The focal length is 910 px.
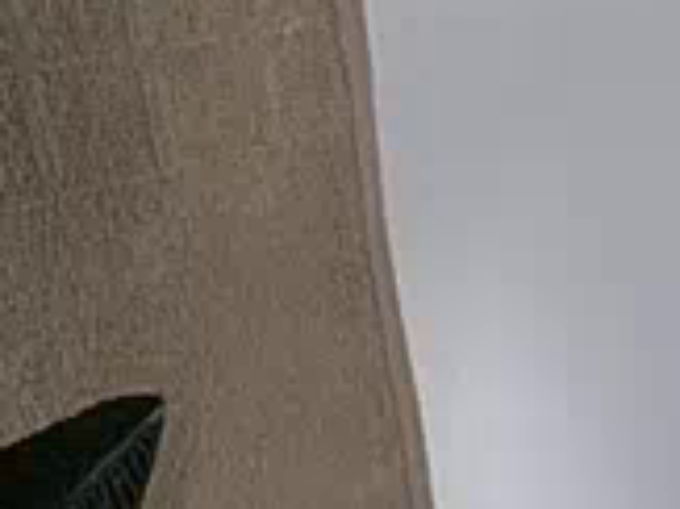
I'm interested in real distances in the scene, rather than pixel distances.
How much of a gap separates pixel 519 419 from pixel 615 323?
0.060m

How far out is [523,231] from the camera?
1.070 feet

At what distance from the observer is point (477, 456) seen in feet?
1.097

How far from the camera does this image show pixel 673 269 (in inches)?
14.81

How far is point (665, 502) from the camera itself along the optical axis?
40.1 centimetres

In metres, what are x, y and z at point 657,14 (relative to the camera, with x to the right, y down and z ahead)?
(0.127, -0.097, 0.343)

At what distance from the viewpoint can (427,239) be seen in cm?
30.5

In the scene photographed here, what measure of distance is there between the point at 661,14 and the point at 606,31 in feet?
0.109

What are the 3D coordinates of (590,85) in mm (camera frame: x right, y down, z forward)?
(95, -64, 330)

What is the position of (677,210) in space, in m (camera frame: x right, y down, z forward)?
(0.146, -0.018, 0.372)

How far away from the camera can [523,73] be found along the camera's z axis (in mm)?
312

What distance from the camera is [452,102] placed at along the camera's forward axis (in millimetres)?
299

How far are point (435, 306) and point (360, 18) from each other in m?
0.101

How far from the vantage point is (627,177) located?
1.153 ft

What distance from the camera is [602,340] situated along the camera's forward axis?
36.0 centimetres
